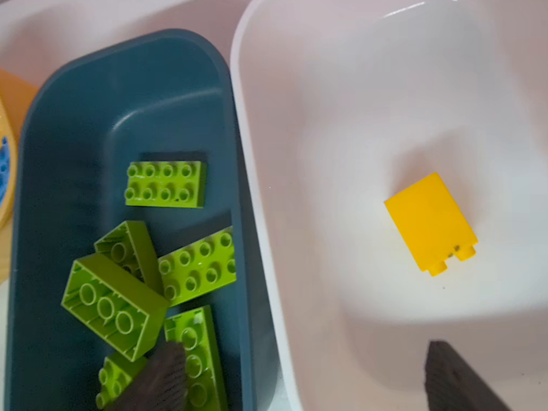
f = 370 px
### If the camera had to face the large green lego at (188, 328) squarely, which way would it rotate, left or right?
left

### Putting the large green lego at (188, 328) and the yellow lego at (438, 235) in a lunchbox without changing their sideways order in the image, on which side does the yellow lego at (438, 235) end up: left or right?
right

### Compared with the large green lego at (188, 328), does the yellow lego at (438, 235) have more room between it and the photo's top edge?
no

